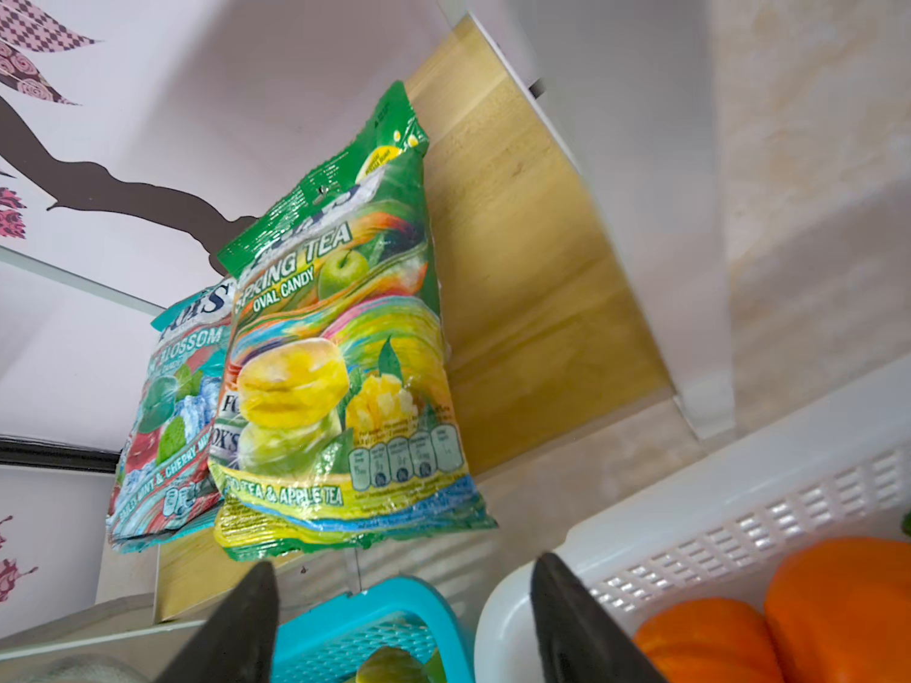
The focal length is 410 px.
**How much more forward travel do the fingers need to be level with the teal basket at (398, 614)? Answer in a sentence.**
Moving straight along its axis, the tool tip reaches the level of the teal basket at (398, 614) after 2.5 inches.

**How much more forward travel do the fingers need to be level with the white basket at (830, 473)? Answer in a sentence.**
Moving straight along its axis, the tool tip reaches the level of the white basket at (830, 473) after 1.3 inches.

**Looking at the image, how far left or right of the fingertips is the white basket at (830, 473)? Answer in a sentence.**
To line the gripper up with the white basket at (830, 473), it needs to move 5.3 inches right.

**In the wrist view, how should the gripper be shifted to sit in line with the teal basket at (398, 614)? Answer in a sentence.**
The gripper is lined up with the teal basket at (398, 614) once it moves 0.0 inches left and 4.5 inches down.

